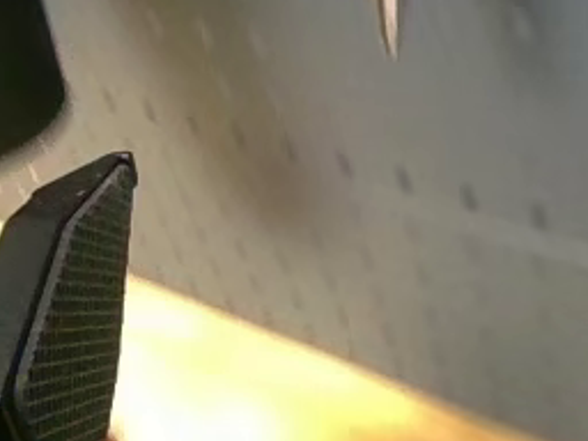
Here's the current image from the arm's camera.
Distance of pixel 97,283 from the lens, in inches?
4.4 in, roughly.
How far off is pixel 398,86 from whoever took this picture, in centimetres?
28.2 cm or so.
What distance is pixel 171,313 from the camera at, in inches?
Estimated at 19.0 in.
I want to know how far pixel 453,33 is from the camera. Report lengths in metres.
Approximately 0.255 m.
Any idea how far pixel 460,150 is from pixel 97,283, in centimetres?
Close to 19.5 cm.
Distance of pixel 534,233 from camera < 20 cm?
No.
